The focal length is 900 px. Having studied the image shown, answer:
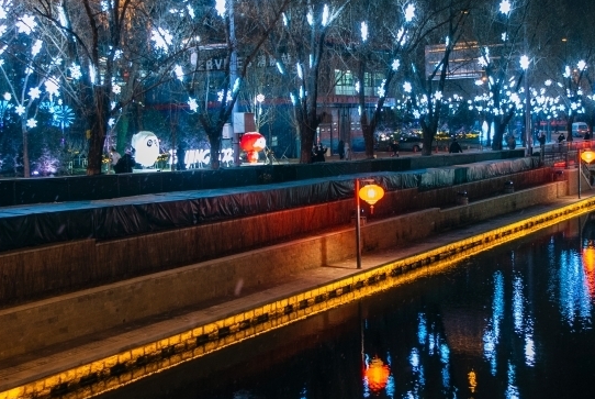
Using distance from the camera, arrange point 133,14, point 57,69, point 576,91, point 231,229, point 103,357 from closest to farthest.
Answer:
1. point 103,357
2. point 231,229
3. point 133,14
4. point 57,69
5. point 576,91

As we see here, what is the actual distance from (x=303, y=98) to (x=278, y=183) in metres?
7.86

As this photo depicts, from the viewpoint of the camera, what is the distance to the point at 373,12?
4201 cm

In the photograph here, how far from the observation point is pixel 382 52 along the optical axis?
153 feet

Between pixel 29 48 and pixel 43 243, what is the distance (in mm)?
25251

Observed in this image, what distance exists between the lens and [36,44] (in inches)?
1367

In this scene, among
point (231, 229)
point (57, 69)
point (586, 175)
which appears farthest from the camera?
point (586, 175)

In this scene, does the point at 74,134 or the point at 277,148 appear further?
the point at 277,148

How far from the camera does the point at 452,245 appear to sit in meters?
26.1

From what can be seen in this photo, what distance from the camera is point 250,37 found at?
3613cm

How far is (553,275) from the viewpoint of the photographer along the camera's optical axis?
73.5 feet

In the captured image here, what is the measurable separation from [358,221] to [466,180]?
1306 cm

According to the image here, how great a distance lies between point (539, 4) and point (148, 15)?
2781cm

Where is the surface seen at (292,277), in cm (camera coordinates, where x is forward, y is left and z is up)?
(2006, 11, -173)

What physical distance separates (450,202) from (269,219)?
38.3ft

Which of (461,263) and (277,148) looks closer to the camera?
(461,263)

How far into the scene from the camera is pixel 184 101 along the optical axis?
160ft

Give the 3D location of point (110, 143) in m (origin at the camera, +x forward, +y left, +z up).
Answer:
(47.37, 9.89, 2.96)

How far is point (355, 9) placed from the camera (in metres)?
40.0

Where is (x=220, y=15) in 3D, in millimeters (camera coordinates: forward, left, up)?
(35476, 3045, 7202)

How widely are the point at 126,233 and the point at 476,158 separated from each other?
31014mm

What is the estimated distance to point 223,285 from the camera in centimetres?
1786

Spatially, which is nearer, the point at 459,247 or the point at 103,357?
the point at 103,357
